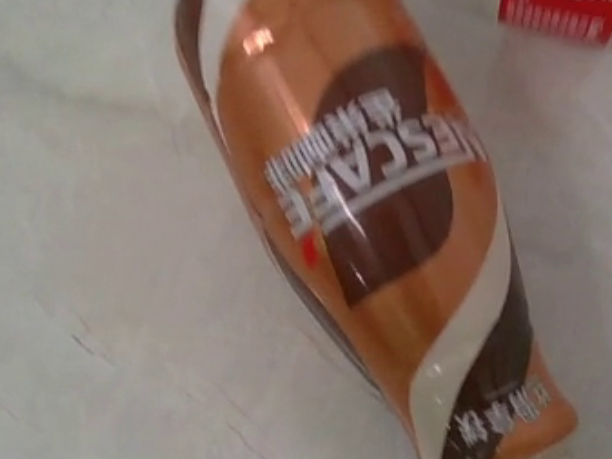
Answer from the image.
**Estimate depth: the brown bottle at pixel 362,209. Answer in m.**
0.149 metres.

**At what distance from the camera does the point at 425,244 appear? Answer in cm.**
14.7 centimetres.

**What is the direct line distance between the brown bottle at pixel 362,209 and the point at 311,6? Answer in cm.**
4.8 centimetres.

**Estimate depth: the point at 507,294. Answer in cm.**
15.2 centimetres.

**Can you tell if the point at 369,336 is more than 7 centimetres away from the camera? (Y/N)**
Y.

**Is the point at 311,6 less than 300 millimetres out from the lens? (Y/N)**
Y.

